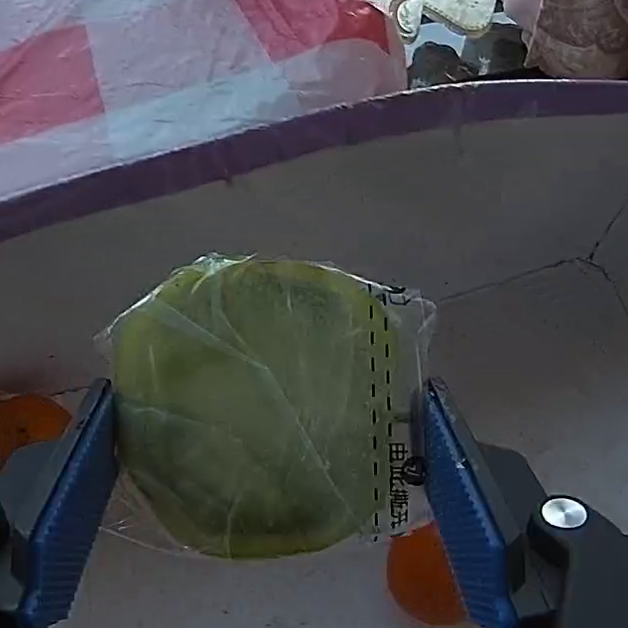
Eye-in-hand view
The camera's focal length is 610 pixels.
### If someone dragged the plastic-wrapped green cabbage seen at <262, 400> to the orange seen at <25, 418>, would that drag bring the object closer to the camera or farther from it?
farther

### Is the plastic-wrapped green cabbage under 40 mm across? Return a boolean.
false

### To place the orange seen at <25, 418> at the plastic-wrapped green cabbage, which direction across the image would it travel, left or right?
right

